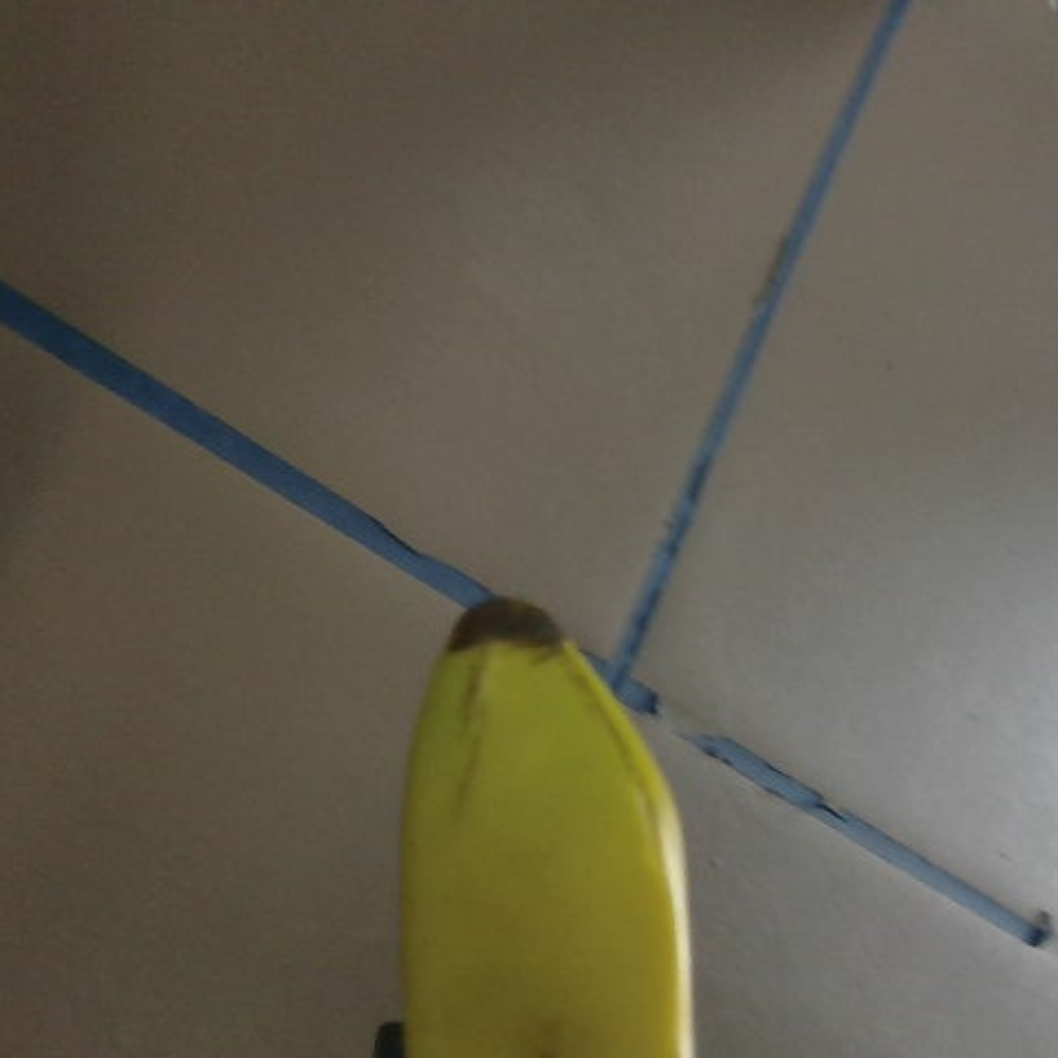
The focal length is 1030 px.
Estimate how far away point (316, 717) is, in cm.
33.4
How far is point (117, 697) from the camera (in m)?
0.304
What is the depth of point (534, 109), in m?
0.362
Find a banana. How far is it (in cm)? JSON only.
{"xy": [545, 904], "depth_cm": 11.8}
